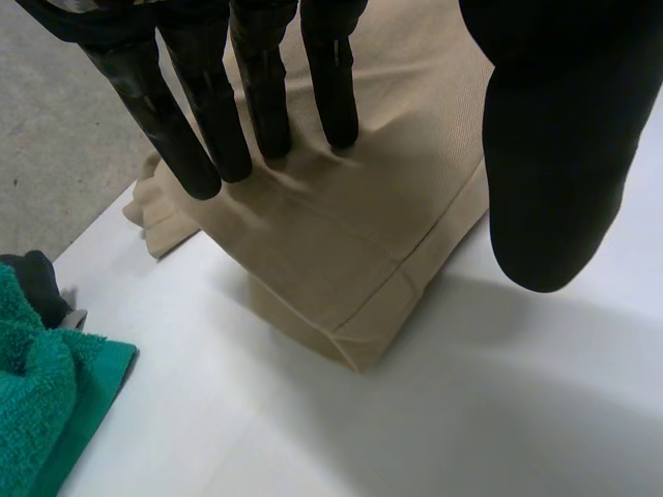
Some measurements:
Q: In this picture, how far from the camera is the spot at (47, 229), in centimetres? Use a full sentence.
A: In camera coordinates, the spot at (47, 229) has a depth of 56.0 cm.
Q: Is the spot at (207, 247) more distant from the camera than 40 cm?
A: No
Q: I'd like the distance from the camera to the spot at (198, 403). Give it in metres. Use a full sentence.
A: The distance from the camera to the spot at (198, 403) is 0.180 m.
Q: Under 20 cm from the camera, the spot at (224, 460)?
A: Yes
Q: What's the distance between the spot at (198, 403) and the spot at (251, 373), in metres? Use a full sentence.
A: A string stretched from the spot at (198, 403) to the spot at (251, 373) would measure 0.029 m.
